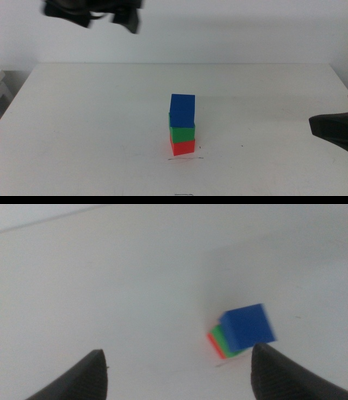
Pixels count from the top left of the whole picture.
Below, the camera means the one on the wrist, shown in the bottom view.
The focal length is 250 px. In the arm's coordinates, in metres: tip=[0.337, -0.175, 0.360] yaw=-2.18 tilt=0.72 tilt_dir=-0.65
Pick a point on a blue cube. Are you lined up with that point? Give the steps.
Blue cube: at (247, 326)
Where the gripper would land if it went straight down: (174, 382)
Gap right in the picture ~ 0.095 m
Gap up in the picture ~ 0.061 m
Picture right, in the arm's axes = (cos(yaw), sin(yaw)) = (cos(-2.18), sin(-2.18)) = (-0.572, -0.820)
Picture up, in the arm's axes = (-sin(yaw), cos(yaw)) = (0.820, -0.572)
Move = gap right * picture right + gap up * picture up = 0.095 * (-0.572, -0.820) + 0.061 * (0.820, -0.572) = (-0.004, -0.113) m
New position = tip + move = (0.337, -0.175) + (-0.004, -0.113) = (0.333, -0.288) m
Distance to move = sqrt((-0.004)**2 + (-0.113)**2) = 0.113 m
Lined up (within 0.02 m)? 0.113 >= 0.02, so no
